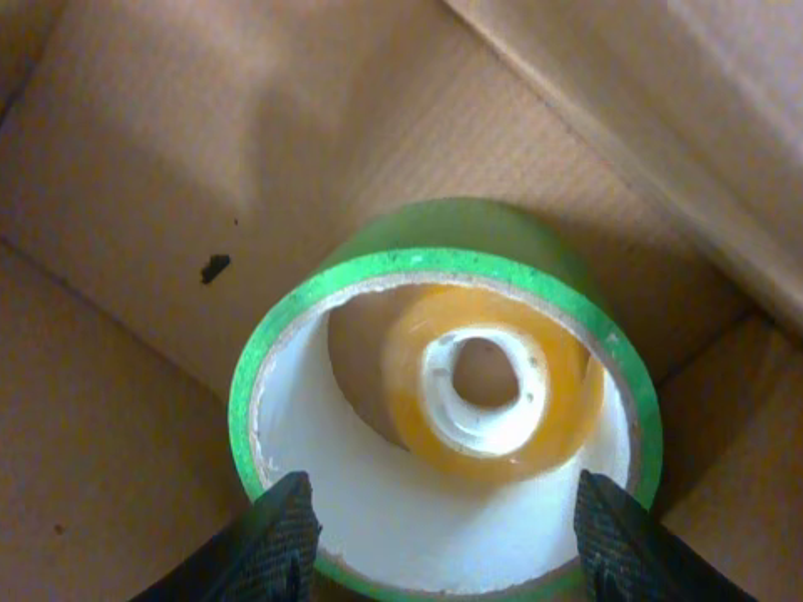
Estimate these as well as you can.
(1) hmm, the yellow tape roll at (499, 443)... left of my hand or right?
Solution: right
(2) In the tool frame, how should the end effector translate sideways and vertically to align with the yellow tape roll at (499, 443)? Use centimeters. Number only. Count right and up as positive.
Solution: 1.4, -3.2
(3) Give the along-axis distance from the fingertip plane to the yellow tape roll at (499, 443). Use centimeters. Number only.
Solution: 5.4
